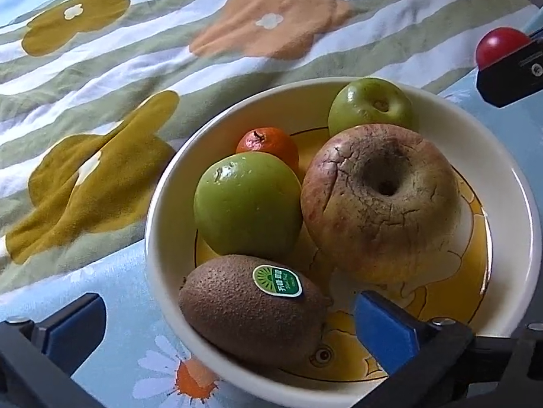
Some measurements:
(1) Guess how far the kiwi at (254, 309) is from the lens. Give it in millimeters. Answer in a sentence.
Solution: The camera sees the kiwi at (254, 309) at a depth of 169 millimeters.
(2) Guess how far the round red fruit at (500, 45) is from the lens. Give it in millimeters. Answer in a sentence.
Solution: The camera sees the round red fruit at (500, 45) at a depth of 156 millimeters.
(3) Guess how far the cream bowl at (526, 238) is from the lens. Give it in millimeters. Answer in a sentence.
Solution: The camera sees the cream bowl at (526, 238) at a depth of 174 millimeters.
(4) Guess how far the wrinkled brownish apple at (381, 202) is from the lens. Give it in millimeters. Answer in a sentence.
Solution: The camera sees the wrinkled brownish apple at (381, 202) at a depth of 167 millimeters.
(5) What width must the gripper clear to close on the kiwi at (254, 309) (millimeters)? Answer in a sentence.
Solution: Side to side, the width of the kiwi at (254, 309) is about 43 millimeters.
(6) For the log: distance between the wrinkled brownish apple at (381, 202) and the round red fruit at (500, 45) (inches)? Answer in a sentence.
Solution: Measured in 3D, the distance from the wrinkled brownish apple at (381, 202) to the round red fruit at (500, 45) is 3.5 inches.
